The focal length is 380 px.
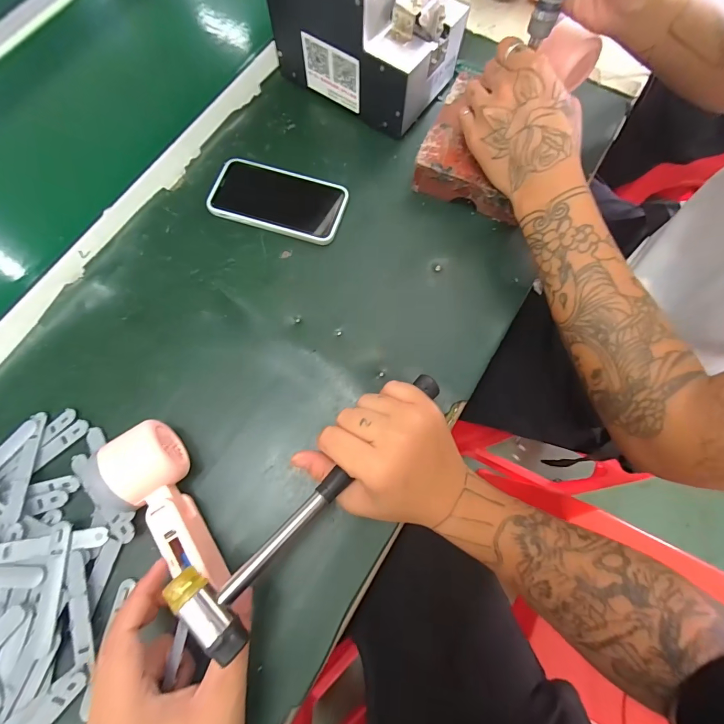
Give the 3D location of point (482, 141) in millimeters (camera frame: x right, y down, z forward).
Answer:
(113, -206, 354)

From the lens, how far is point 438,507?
0.936 ft

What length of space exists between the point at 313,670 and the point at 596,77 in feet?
2.332

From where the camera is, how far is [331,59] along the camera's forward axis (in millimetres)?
414

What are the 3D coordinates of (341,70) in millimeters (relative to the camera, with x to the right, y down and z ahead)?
(-23, -323, 419)

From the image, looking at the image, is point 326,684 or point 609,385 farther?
point 326,684

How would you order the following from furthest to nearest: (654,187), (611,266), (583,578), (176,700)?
(654,187)
(611,266)
(583,578)
(176,700)

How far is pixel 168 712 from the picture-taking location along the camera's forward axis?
9.14 inches

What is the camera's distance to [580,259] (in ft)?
1.027

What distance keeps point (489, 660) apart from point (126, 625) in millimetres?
350

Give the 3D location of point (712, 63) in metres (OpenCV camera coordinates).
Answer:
(0.335, -0.286, 0.361)

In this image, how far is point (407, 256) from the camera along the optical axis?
0.409 metres

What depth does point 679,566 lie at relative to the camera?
0.550 metres

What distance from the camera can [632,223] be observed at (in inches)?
21.56

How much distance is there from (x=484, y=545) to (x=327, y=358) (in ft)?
0.691

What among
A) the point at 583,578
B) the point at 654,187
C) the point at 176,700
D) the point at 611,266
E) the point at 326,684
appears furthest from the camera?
the point at 654,187

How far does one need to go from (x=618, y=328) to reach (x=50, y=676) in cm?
52.1

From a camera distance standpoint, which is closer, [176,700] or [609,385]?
[176,700]

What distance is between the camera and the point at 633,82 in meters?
0.469

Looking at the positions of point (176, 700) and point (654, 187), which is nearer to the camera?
point (176, 700)

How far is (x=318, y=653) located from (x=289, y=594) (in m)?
0.049

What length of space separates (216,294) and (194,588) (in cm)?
26.6

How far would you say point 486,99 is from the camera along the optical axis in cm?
34.7
